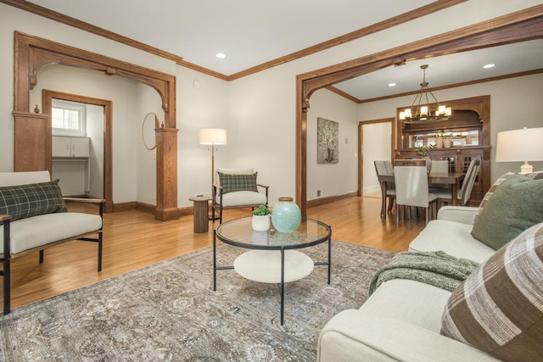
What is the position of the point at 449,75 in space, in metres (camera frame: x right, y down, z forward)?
(3.45, -2.06, 5.10)

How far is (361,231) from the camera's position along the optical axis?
142 inches

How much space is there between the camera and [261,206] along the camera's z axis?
6.64 ft

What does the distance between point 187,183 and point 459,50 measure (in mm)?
4171

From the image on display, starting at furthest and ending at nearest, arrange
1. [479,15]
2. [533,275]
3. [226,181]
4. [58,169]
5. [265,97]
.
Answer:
[58,169] > [265,97] > [226,181] > [479,15] > [533,275]

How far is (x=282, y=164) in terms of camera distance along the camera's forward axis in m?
4.50

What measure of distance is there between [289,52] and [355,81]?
2056 mm

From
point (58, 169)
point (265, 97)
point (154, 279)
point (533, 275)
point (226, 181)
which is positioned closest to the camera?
point (533, 275)

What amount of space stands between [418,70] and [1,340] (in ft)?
20.0

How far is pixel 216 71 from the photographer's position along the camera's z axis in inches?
191

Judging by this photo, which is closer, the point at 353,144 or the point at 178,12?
the point at 178,12

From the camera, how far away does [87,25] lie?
10.7 ft

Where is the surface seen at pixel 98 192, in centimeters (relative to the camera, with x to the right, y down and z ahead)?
(-364, 23, 554)

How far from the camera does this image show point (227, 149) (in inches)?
207

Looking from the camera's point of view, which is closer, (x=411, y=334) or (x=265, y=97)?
(x=411, y=334)

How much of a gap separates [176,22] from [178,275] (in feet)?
9.70

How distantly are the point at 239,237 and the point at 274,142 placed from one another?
2996mm

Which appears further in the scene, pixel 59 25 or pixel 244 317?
pixel 59 25

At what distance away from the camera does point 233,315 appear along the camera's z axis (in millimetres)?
1596

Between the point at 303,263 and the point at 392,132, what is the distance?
5.85 meters

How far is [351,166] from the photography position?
699cm

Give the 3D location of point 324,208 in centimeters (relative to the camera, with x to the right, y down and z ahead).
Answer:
(108, 57, 535)

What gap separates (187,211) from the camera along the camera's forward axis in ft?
14.9
